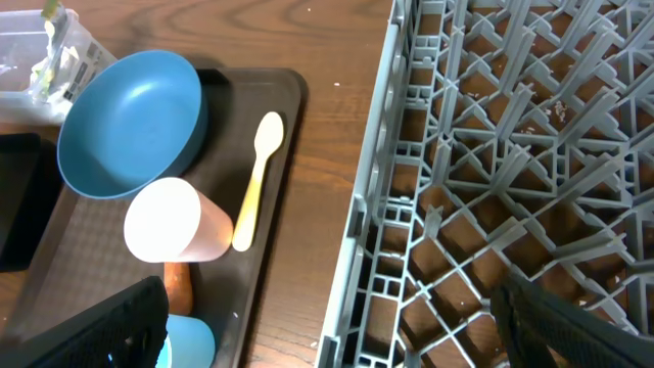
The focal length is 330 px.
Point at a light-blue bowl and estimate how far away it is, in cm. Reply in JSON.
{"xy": [135, 126], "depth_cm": 45.0}
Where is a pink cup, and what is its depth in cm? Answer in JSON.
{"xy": [178, 229], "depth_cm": 28.5}
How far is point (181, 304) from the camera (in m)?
0.327
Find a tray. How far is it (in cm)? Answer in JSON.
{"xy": [85, 266], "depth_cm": 39.5}
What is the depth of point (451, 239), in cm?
30.4
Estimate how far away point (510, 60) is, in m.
0.299
